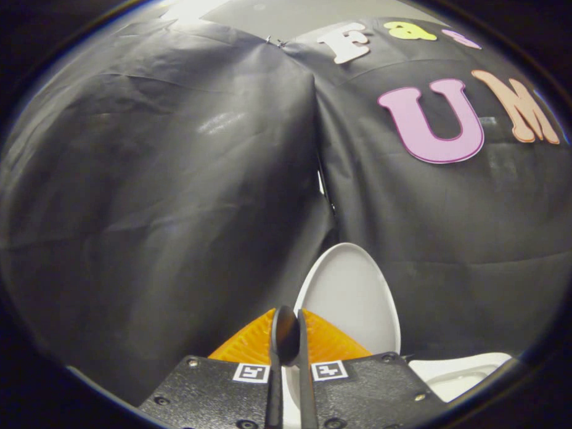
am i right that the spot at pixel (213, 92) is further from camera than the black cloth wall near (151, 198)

Yes.

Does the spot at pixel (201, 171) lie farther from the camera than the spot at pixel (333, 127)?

No.

